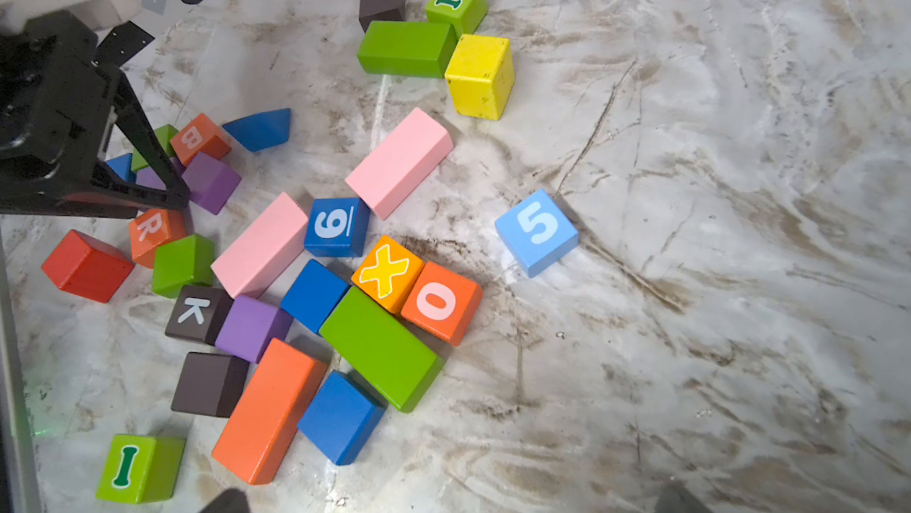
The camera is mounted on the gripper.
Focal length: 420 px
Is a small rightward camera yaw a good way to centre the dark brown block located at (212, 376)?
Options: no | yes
no
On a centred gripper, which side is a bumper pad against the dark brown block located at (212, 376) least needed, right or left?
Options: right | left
right
